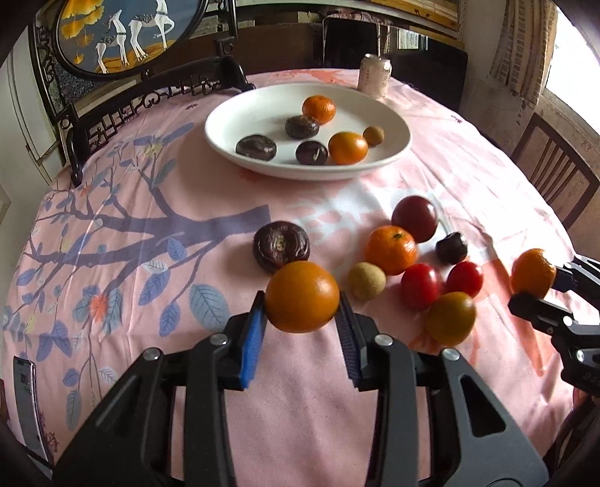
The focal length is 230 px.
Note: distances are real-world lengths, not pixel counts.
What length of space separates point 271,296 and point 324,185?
0.14 metres

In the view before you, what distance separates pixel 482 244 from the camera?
7.06 inches

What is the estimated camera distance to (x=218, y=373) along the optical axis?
0.211 feet

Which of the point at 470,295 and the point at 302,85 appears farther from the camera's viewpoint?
the point at 302,85

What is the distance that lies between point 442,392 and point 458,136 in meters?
0.41

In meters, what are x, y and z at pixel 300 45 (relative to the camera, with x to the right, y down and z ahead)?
(0.000, -0.914, 0.817)

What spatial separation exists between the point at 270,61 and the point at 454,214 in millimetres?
1091

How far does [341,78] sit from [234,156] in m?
0.46

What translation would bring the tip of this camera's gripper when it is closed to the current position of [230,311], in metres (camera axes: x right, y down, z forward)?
(-0.047, 0.015, 0.015)

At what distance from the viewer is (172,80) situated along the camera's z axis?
1.035 feet

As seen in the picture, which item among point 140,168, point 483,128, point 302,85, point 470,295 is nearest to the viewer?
point 470,295

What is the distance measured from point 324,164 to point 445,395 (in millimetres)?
217

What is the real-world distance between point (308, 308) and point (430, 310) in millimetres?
90

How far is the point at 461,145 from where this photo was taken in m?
0.29

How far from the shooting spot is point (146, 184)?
0.22 m

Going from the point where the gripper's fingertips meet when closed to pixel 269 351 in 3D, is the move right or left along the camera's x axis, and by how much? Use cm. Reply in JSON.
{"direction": "left", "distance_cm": 1.9}

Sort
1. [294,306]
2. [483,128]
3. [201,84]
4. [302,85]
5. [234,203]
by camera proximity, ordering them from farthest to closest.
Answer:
[483,128], [201,84], [302,85], [234,203], [294,306]

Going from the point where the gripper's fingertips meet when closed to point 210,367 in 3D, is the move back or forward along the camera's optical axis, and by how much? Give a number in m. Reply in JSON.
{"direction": "back", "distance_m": 0.068}

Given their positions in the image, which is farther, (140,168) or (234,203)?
(140,168)

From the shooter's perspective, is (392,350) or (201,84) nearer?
(392,350)

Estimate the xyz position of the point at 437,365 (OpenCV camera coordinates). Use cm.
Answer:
(5.1, 4.7, 6.5)

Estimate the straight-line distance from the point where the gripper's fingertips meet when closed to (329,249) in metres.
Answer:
0.06

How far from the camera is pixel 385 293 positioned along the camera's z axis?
15.4 cm

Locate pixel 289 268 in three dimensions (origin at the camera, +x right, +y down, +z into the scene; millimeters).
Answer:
(-5, 15, 112)

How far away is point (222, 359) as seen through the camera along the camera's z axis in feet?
0.23

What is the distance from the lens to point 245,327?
0.290 ft

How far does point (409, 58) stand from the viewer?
1500 mm
